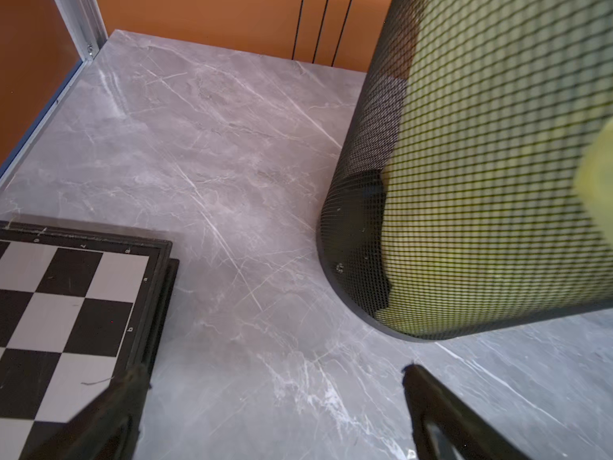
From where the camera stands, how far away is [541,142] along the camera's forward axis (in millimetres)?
107

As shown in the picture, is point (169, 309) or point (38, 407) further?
point (169, 309)

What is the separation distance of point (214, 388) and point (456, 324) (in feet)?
0.619

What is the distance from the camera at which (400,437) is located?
0.223 meters

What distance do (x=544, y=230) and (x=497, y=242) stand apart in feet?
0.060

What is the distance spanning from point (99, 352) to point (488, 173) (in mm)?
243

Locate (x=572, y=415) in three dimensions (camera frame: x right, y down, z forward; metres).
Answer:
(0.232, 0.153, 0.265)

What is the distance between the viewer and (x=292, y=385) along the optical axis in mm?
222

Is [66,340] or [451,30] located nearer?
[451,30]

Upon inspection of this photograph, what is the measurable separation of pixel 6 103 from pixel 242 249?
32.6 centimetres

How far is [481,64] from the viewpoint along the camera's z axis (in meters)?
0.111

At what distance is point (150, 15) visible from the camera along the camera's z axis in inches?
15.94

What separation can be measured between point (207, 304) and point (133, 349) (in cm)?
7.0

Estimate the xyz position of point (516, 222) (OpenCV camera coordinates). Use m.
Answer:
(0.089, -0.003, 0.125)

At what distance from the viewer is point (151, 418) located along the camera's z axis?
0.187m

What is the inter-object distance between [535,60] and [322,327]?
0.701 ft

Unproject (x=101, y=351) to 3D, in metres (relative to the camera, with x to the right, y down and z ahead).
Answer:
(-0.139, 0.077, 0.168)

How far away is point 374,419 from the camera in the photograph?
0.224 meters

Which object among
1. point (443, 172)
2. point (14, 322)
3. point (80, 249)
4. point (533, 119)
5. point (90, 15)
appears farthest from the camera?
point (90, 15)

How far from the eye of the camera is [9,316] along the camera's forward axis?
163mm

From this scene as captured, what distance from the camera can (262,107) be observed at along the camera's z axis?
38.0 cm

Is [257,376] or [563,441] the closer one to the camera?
[257,376]

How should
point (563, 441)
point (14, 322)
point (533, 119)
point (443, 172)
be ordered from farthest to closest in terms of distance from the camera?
point (563, 441) → point (14, 322) → point (443, 172) → point (533, 119)
